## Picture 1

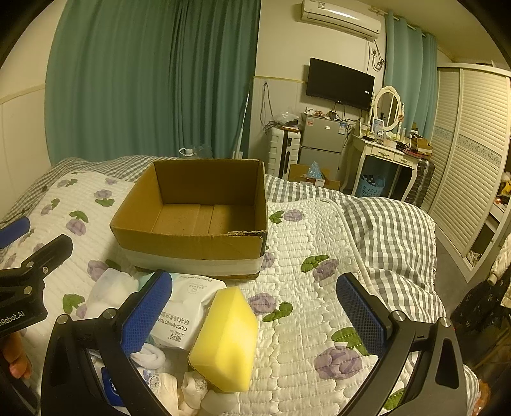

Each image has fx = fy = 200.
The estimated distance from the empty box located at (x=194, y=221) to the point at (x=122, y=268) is 6.8 in.
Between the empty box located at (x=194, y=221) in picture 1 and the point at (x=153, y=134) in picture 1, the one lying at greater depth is the point at (x=153, y=134) in picture 1.
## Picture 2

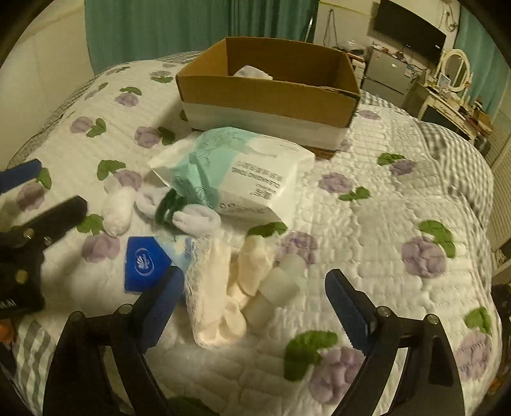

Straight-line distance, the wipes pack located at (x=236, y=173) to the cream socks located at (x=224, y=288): 3.9 in.
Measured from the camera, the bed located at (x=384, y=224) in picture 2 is 6.3 in away.
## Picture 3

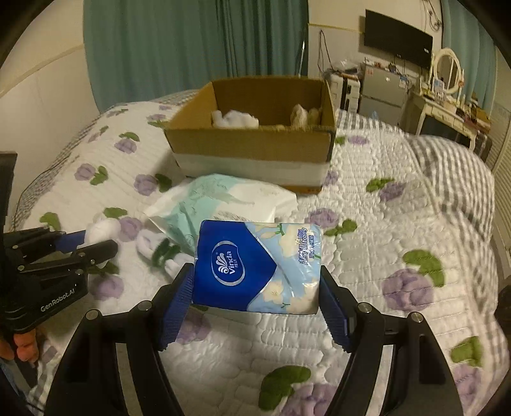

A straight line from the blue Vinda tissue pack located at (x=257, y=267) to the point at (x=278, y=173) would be 6.7 in long.
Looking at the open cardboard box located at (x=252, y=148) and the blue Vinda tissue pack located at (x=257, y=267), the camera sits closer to the blue Vinda tissue pack.
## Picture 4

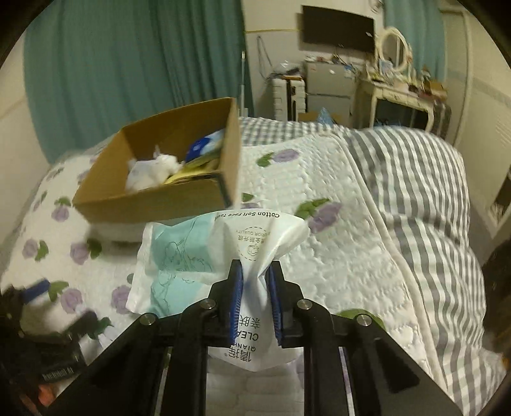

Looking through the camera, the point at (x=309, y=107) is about 57.7 in away.
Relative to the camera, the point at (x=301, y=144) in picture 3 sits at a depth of 8.1 in.
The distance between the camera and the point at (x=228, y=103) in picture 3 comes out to 13.7 in.
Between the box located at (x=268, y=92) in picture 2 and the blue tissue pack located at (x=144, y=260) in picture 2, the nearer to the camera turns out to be the blue tissue pack.
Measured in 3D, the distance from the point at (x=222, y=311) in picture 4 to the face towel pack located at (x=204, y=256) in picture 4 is 2.6 in.
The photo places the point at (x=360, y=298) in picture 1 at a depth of 3.0 in.
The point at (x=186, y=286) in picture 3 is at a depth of 3.5 in.
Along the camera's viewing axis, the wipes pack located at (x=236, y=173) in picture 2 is 6.9 in out.
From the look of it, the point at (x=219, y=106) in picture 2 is 8.2 in from the camera.
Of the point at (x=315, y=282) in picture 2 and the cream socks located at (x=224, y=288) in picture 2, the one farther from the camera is the point at (x=315, y=282) in picture 2.
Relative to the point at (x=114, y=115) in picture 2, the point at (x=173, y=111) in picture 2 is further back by 2.4 in.
